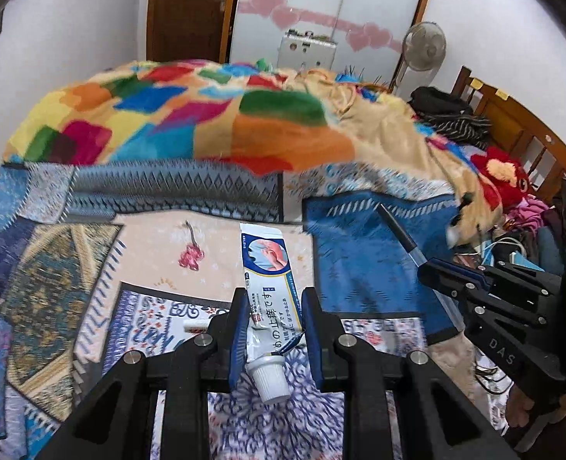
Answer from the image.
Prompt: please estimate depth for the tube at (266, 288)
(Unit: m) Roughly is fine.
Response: 0.12 metres

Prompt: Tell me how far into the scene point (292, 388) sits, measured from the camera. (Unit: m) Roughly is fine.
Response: 0.16 metres

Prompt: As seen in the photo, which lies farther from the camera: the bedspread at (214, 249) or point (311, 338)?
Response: the bedspread at (214, 249)

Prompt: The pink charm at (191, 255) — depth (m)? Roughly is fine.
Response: 0.22 metres

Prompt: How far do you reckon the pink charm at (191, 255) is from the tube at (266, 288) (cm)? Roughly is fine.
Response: 14 centimetres

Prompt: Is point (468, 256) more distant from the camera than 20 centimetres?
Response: yes

